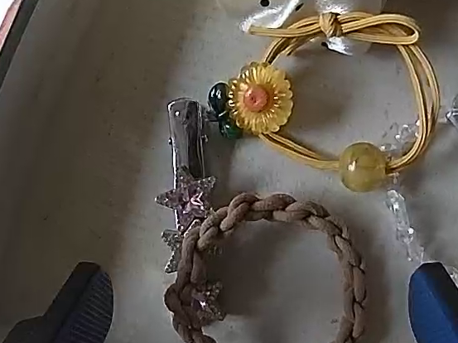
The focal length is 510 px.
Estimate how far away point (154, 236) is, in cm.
14.1
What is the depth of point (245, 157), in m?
0.144
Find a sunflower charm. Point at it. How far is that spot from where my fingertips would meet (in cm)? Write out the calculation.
Where the fingertips would meet: pixel (259, 269), depth ~ 13.1 cm
Sunflower charm: pixel (261, 91), depth ~ 13.3 cm
Forward = object depth - fingertip depth = 13.3 - 13.1 = 0.2 cm
Right of the fingertips ~ 0.1 cm
Down from the fingertips ~ -4.6 cm
Distance = sqrt(forward**2 + right**2 + down**2) = sqrt(0.2**2 + 0.1**2 + (-4.6)**2) = 4.6 cm
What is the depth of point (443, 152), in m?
0.143
